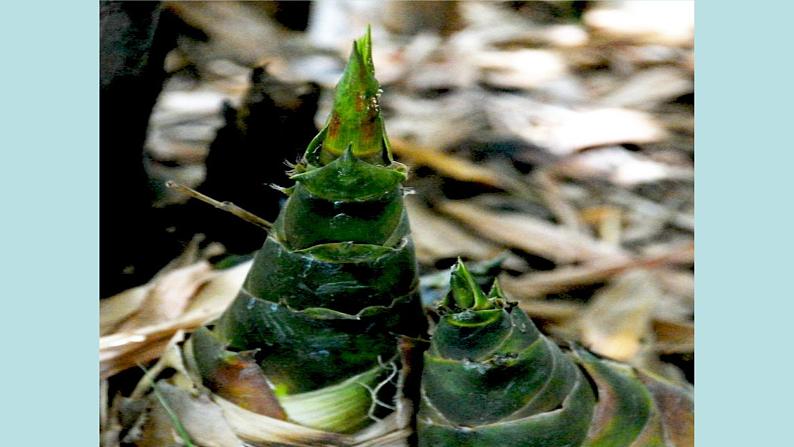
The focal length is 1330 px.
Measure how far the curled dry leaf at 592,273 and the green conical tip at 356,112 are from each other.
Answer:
Roughly 0.322m in a straight line.
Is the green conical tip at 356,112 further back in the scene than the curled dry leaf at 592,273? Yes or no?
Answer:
No
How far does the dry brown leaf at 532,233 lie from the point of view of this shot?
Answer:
About 1.034m.
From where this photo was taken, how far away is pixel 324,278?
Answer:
That's 0.776m.
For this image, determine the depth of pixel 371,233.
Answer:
Roughly 0.776m.
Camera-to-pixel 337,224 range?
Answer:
Estimated at 0.769m.
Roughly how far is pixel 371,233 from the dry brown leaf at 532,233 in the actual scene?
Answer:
They're about 0.285m apart.
